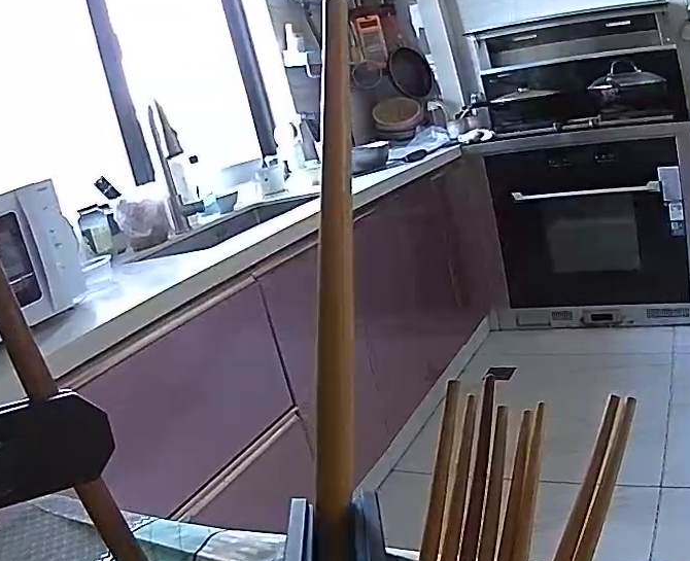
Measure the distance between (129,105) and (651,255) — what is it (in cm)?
192.1

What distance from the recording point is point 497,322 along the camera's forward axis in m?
2.594

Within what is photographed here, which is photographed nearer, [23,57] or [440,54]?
[23,57]

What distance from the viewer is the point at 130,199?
164.9cm

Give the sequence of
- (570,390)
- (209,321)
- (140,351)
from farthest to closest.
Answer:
(570,390) → (209,321) → (140,351)

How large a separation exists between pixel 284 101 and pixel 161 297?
5.249 ft

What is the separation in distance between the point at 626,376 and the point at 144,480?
163.6 centimetres

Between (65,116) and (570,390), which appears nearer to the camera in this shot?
(65,116)

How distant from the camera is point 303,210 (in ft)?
5.205

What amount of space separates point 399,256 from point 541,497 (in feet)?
2.733

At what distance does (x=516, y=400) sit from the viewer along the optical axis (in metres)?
2.031

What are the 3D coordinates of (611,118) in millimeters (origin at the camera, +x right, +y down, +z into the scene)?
(998, -632, 2194)

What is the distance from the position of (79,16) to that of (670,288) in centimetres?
228.4

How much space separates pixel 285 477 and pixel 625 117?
1.785 metres

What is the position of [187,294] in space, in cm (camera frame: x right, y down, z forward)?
(-28.6, 2.3, 113.4)

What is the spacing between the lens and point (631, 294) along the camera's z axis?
7.533 ft

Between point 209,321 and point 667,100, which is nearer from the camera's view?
point 209,321

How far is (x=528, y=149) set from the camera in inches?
90.33

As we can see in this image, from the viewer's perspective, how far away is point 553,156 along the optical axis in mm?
2263

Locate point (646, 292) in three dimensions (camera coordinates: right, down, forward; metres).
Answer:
(1.167, 0.021, 2.263)

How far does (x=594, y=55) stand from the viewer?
94.10 inches

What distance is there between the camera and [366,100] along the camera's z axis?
9.282 feet

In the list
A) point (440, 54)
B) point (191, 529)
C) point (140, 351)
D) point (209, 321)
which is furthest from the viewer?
point (440, 54)
